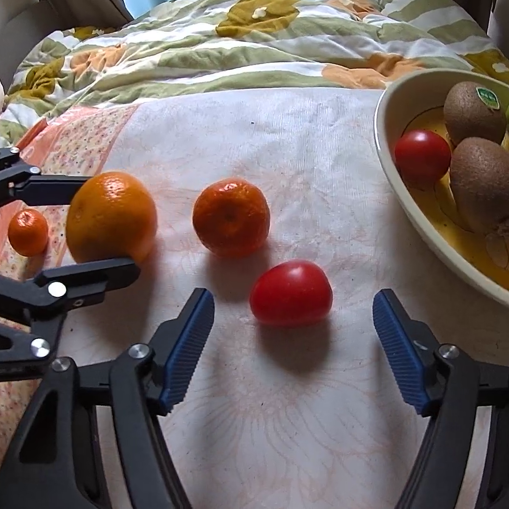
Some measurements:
Is the red tomato near 291,293 too broad to fit between fingers with a 10 mm opening? Yes
To get the mandarin near 231,216 onto the red tomato near 291,293, is the required image direction down or up? Down
Hey, quick question: would the mandarin near 231,216 be too wide for the gripper if the fingers open to 20 mm? Yes
